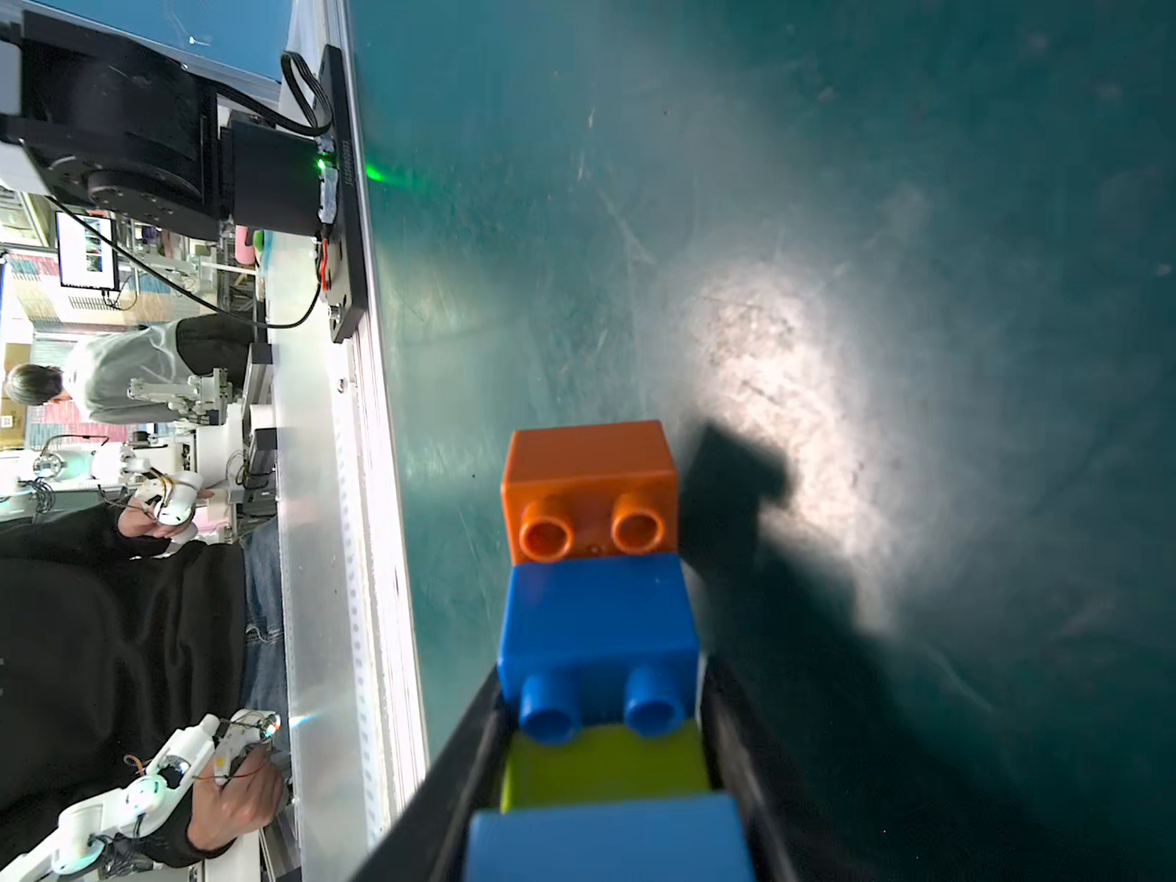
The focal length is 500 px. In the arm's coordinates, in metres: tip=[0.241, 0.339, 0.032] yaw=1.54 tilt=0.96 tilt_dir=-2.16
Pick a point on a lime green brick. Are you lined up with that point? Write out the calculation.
Lime green brick: pixel (615, 764)
Going straight down, the gripper lands at: (699, 677)
Error right in the image ≈ 0.016 m, ignoring height (the point only appears left of the landing spot because of the viewpoint)
Error up in the image ≈ 0.006 m, ignoring height (the point only appears below the landing spot because of the viewpoint)
Image right, in the arm's axes = (cos(yaw), sin(yaw)) = (cos(1.54), sin(1.54)) = (0.031, 1.000)
Image up, in the arm's axes = (-sin(yaw), cos(yaw)) = (-1.000, 0.031)
Move = error right × image right + error up × image up = 0.016 × (0.031, 1.000) + 0.006 × (-1.000, 0.031) = (-0.006, 0.016) m
Target = tip + move = (0.241, 0.339) + (-0.006, 0.016) = (0.235, 0.355) m
Length of the move = √((-0.006)² + 0.016²) = 0.017 m
Lined up (within 0.02 m)? 0.017 < 0.02, so yes
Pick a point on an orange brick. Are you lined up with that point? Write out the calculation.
Orange brick: pixel (591, 479)
Going straight down, the gripper lands at: (699, 677)
Error right in the image ≈ 0.003 m
Error up in the image ≈ 0.043 m
Image right, in the arm's axes = (cos(yaw), sin(yaw)) = (cos(1.54), sin(1.54)) = (0.031, 1.000)
Image up, in the arm's axes = (-sin(yaw), cos(yaw)) = (-1.000, 0.031)
Move = error right × image right + error up × image up = 0.003 × (0.031, 1.000) + 0.043 × (-1.000, 0.031) = (-0.043, 0.004) m
Target = tip + move = (0.241, 0.339) + (-0.043, 0.004) = (0.198, 0.343) m
Length of the move = √((-0.043)² + 0.004²) = 0.043 m
Lined up (within 0.02 m)? 0.043 ≥ 0.02, so no
